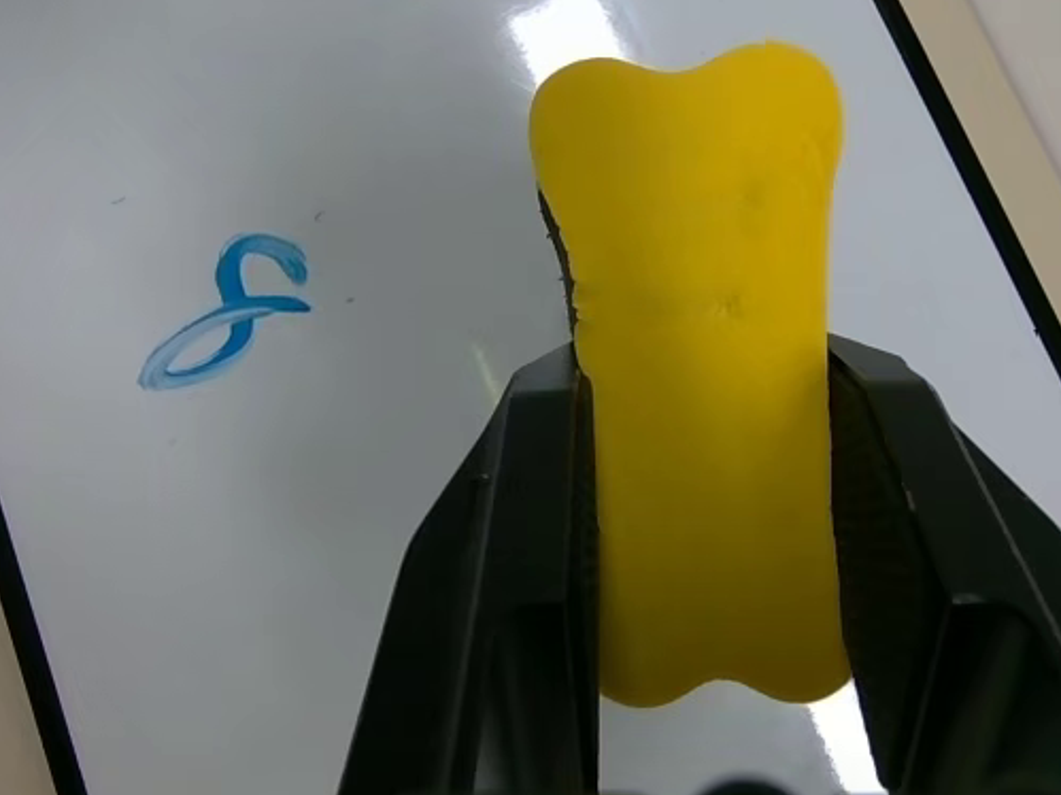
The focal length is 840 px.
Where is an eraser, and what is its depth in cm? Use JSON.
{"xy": [696, 358], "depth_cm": 8.8}
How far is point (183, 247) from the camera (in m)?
0.144
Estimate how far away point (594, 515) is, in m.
0.078
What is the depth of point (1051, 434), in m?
0.139
